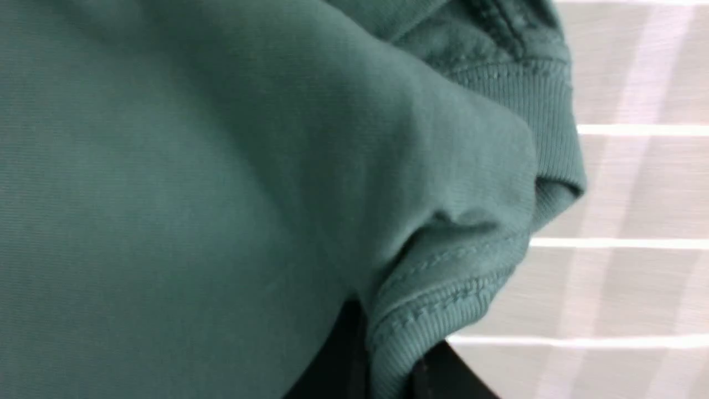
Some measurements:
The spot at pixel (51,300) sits 15.1cm from the camera.
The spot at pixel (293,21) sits 12.8cm from the camera.
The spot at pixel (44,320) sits 15.2cm from the camera.
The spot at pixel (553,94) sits 13.4cm from the camera.
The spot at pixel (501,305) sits 18.6cm from the camera.
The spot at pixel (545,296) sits 18.6cm from the camera.
